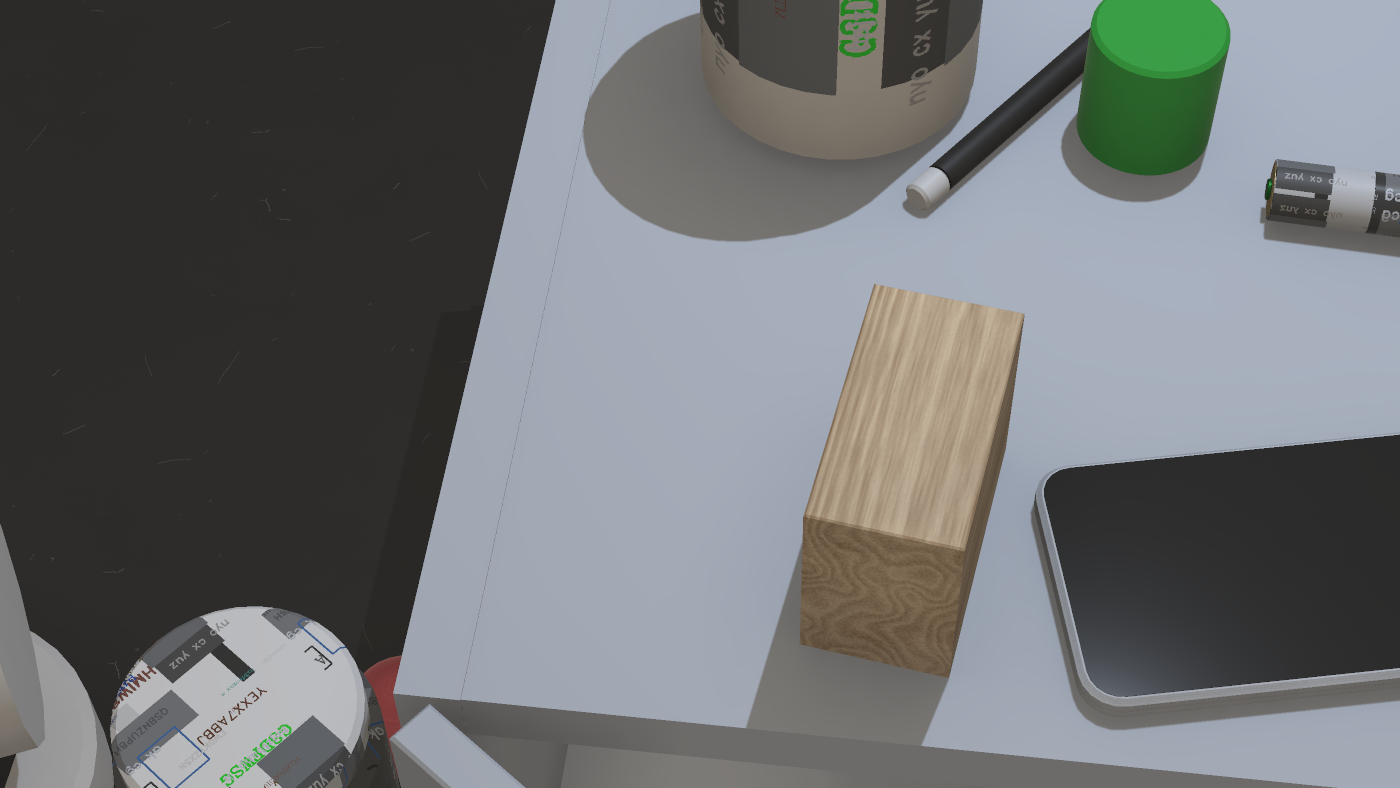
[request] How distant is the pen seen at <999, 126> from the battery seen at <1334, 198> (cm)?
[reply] 10.1
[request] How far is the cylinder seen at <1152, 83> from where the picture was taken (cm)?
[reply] 68.8
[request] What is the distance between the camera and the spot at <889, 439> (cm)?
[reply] 58.7
